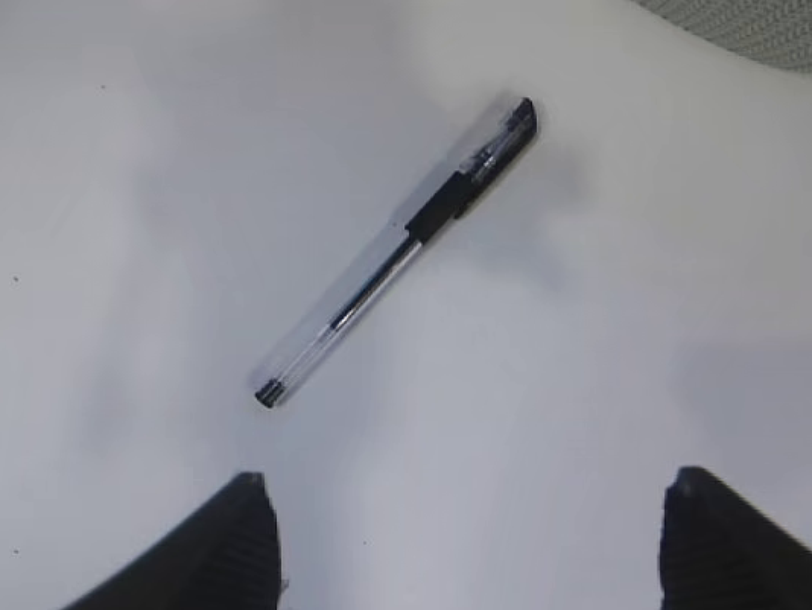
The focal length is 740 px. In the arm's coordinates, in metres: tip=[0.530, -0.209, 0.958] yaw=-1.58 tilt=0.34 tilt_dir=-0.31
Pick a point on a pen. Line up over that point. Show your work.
Pen: pixel (482, 166)
Where the gripper would land: (414, 358)
Error right in the picture ≈ 0.026 m
Error up in the picture ≈ 0.072 m
Picture right, in the arm's axes = (cos(yaw), sin(yaw)) = (cos(-1.58), sin(-1.58)) = (-0.009, -1.000)
Picture up, in the arm's axes = (-sin(yaw), cos(yaw)) = (1.000, -0.009)
Move = error right * picture right + error up * picture up = 0.026 * (-0.009, -1.000) + 0.072 * (1.000, -0.009) = (0.072, -0.027) m
Target = tip + move = (0.530, -0.209) + (0.072, -0.027) = (0.602, -0.236) m
Length of the move = sqrt(0.072^2 + (-0.027)^2) = 0.077 m
Lined up to begin with (within 0.02 m)? 0.077 >= 0.02, so no
